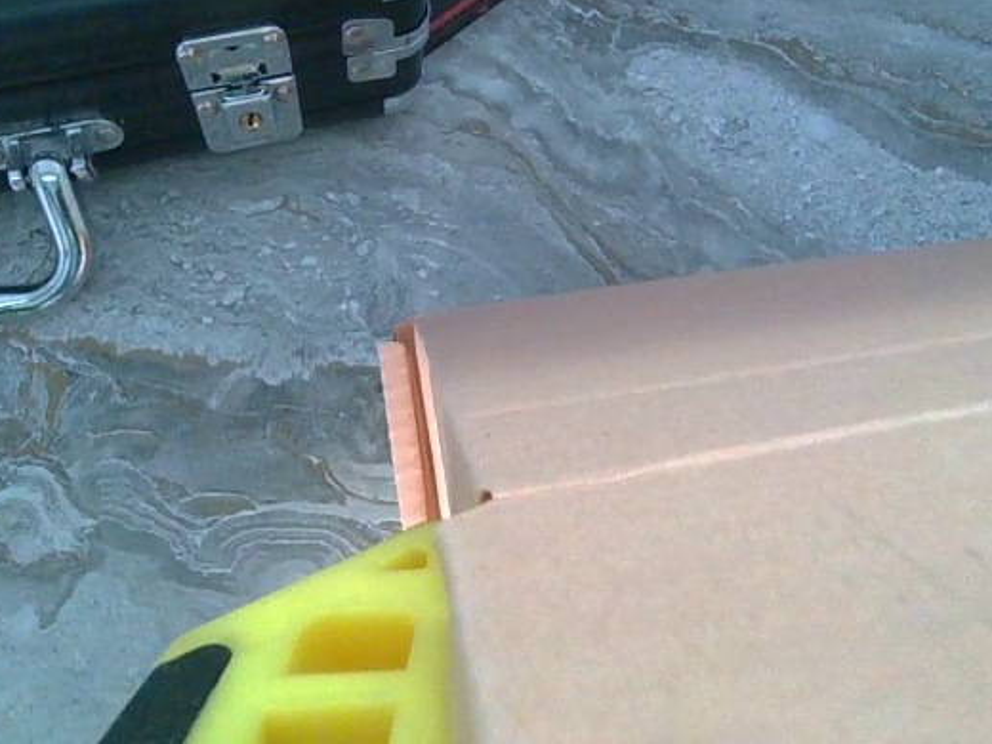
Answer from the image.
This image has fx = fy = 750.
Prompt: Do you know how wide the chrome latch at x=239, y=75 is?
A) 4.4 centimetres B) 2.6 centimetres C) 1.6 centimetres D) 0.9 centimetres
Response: B

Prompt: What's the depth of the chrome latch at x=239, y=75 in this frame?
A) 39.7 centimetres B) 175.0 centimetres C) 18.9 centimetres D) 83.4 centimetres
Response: C

